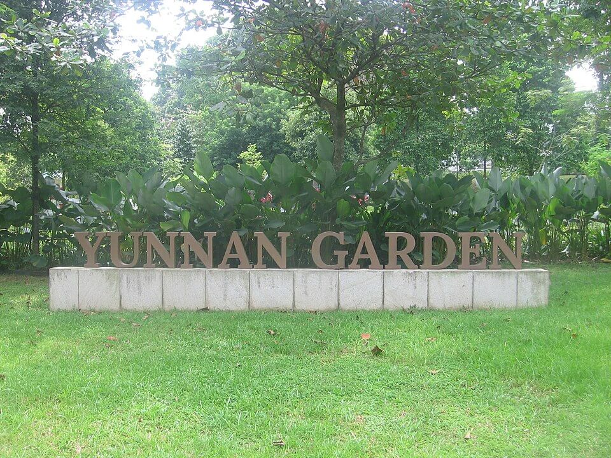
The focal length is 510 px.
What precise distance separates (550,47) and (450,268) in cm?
336

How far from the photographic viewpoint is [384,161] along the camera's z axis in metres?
17.4

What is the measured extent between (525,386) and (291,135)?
2099 cm

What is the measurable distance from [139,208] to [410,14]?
3455mm

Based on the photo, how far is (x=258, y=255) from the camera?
16.8 feet

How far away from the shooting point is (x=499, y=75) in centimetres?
841

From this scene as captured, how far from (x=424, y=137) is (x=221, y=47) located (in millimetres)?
15990

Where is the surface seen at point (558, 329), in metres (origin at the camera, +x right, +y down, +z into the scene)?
(1.99, 0.79, 4.01)

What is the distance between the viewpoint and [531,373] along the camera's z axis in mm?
3127

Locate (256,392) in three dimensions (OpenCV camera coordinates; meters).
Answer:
(-0.28, 0.94, 2.94)

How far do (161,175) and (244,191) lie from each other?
4.64 ft

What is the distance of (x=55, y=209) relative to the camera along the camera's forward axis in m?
7.63

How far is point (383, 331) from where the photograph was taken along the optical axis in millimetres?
4086

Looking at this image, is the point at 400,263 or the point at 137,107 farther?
the point at 137,107

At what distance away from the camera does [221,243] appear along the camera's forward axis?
223 inches

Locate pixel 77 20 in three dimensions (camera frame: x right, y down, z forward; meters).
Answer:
(-3.49, -3.20, 7.82)

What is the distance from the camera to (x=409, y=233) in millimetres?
5383

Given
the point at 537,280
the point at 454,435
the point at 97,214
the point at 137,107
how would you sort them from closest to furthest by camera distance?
the point at 454,435 → the point at 537,280 → the point at 97,214 → the point at 137,107

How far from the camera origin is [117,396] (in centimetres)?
287

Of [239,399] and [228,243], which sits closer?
[239,399]

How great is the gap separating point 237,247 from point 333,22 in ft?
7.58

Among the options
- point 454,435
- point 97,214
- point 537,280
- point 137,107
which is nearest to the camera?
point 454,435

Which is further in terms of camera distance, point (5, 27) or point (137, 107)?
point (137, 107)
